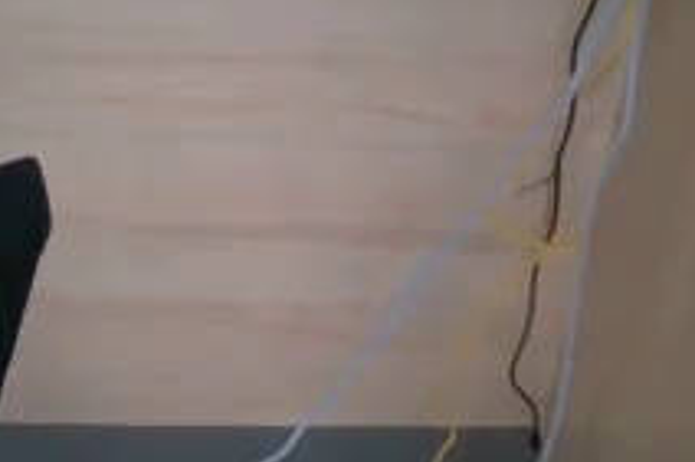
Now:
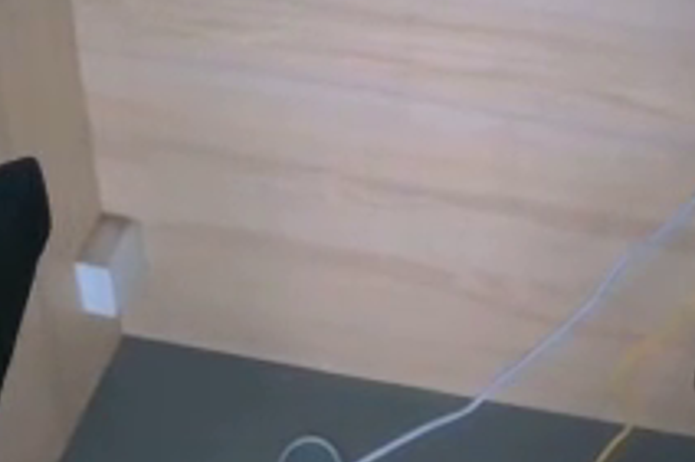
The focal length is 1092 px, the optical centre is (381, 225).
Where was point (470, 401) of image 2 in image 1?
[293, 431]
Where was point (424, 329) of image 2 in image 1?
[234, 367]
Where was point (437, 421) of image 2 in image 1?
[265, 459]
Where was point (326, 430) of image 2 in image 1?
out of view
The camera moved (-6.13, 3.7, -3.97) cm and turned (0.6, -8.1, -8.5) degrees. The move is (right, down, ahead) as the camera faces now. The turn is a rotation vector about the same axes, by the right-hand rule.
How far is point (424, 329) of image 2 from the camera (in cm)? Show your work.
In image 1: (234, 367)
Lens distortion: small
Without the rotation = (234, 367) rotated by (-0.6, 8.1, 8.5) degrees = (369, 365)
Disparity in x = 369 - 424 = -55 px
Pixels from centre = 369 - 381 = -12 px
Depth = (focal length × move right - pixels from centre × move ahead) / disparity = (1092 × (-6.13) - (-12) × (-3.97)) / (-55) = (-6693.96 - 47.64) / (-55) = -6741.6 / (-55) = 122.6 cm
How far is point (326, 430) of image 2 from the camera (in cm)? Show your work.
In image 1: out of view, so can't triangulate
Depth by eye ≈ 123.1 cm
